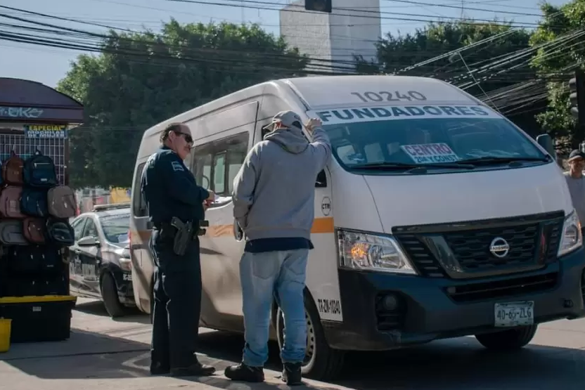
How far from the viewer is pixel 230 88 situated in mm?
37929

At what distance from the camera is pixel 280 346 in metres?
6.55

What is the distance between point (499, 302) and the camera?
6032 millimetres

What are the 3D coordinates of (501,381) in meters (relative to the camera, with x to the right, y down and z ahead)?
(1.45, 1.29, 6.33)

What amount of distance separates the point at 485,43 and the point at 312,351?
113 ft

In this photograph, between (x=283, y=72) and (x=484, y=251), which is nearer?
(x=484, y=251)

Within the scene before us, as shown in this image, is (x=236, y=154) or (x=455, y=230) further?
(x=236, y=154)

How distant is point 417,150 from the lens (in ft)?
21.7

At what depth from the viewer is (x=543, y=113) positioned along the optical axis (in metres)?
32.7

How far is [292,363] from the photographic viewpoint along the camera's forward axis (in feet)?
19.3

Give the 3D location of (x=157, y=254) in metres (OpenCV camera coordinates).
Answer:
(-0.97, 0.42, 6.51)

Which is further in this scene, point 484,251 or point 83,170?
point 83,170

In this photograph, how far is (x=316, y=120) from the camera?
6182 mm

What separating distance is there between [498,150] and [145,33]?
34.1m

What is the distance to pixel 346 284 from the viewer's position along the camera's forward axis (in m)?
6.01

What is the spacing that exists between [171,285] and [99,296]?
7.22 meters

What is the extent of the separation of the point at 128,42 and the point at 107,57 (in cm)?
338

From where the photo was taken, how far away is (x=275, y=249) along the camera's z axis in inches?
229

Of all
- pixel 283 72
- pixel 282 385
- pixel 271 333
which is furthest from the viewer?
pixel 283 72

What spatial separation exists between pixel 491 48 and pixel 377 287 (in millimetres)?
34700

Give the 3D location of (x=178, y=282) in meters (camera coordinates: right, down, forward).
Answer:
(-0.80, 0.61, 6.39)

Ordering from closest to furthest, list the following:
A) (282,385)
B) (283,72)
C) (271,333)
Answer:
(282,385) < (271,333) < (283,72)

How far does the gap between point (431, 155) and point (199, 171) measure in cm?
260
